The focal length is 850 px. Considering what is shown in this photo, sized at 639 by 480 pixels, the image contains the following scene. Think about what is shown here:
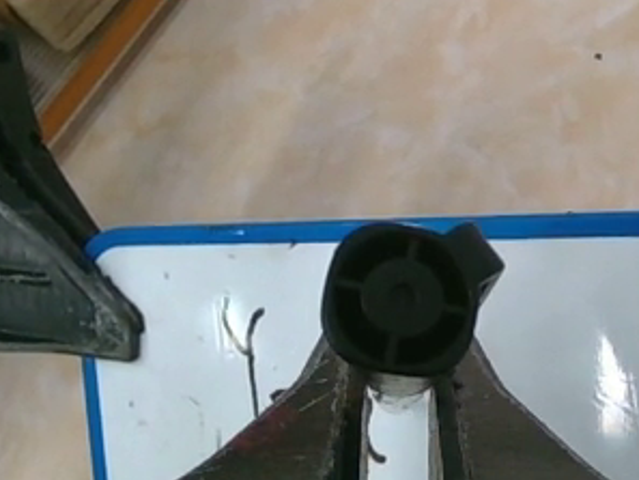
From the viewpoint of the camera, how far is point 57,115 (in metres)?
0.556

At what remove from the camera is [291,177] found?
45.5cm

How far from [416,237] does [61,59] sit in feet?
1.793

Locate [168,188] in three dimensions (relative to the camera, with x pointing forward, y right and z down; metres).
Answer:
(0.498, -0.085, -0.030)

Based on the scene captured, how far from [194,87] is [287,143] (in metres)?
0.097

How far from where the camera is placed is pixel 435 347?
83mm

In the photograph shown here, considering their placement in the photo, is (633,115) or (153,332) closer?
(153,332)

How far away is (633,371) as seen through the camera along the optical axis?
0.189 m

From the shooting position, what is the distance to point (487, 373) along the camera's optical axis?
11.9cm

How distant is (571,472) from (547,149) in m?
0.318

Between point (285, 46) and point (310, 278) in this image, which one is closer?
point (310, 278)

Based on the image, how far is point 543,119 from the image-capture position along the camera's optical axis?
1.290ft

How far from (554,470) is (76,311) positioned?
0.711 ft

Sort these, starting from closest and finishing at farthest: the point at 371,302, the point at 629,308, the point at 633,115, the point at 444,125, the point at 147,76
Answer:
the point at 371,302 < the point at 629,308 < the point at 633,115 < the point at 444,125 < the point at 147,76

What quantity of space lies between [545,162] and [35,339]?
0.747 feet

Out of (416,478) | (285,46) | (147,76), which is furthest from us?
(147,76)

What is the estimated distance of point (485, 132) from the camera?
1.333 feet

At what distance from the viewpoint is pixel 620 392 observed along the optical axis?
0.191 metres

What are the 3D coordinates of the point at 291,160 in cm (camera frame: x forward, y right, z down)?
(46.1, -1.4, -4.3)

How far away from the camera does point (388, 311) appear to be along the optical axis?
3.20 inches

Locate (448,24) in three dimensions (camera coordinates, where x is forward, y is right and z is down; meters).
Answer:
(0.457, 0.071, -0.119)

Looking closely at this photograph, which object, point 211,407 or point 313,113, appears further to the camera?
point 313,113

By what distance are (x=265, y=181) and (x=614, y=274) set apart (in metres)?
0.292
